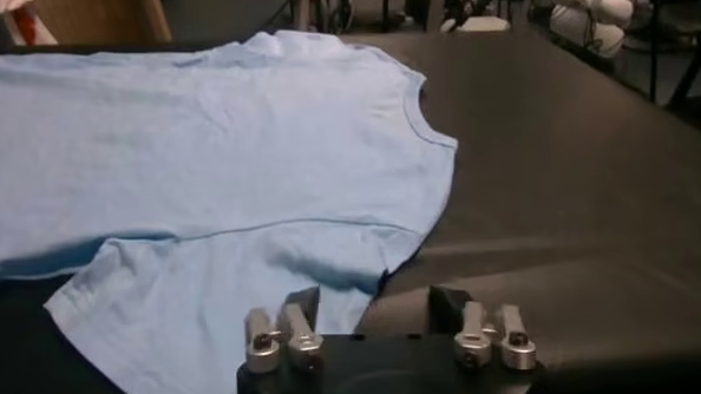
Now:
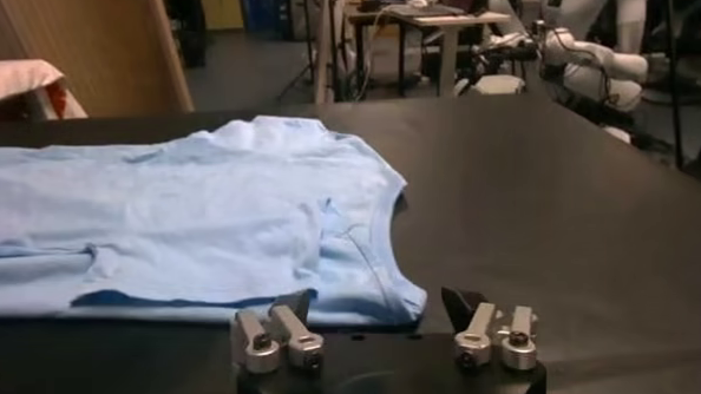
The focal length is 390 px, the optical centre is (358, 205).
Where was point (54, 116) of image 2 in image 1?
[24, 44]
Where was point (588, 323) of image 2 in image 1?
[565, 222]
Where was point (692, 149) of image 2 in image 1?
[663, 98]
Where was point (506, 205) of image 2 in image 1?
[499, 131]
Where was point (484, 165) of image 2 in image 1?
[479, 97]
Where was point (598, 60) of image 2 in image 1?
[586, 2]
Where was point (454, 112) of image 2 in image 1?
[450, 48]
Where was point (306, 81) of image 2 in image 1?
[285, 18]
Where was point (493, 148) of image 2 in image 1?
[487, 81]
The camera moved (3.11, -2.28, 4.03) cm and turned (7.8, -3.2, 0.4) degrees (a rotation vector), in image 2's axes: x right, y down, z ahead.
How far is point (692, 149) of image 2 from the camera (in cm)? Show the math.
Same point in image 1: (663, 98)
Lens distortion: small
Corrected for the turn = (663, 98) rotated by (-7.8, 3.2, -0.4) degrees = (690, 148)
Disparity in x = 690 - 692 = -2 px, too small to triangulate
Estimated depth: about 212.1 cm
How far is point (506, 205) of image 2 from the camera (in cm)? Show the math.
Same point in image 1: (499, 131)
Lens distortion: small
Corrected for the turn = (499, 131) rotated by (-7.8, 3.2, -0.4) degrees = (521, 183)
Disparity in y = 183 - 205 = -22 px
Pixels from centre = 183 - 205 = -22 px
Depth = (focal length * move down - pixels from centre * move ahead) / disparity = (390 * (-2.28) - (-22) * 4.03) / (-22) = (-889.2 - (-88.66)) / (-22) = -800.54 / (-22) = 36.4 cm
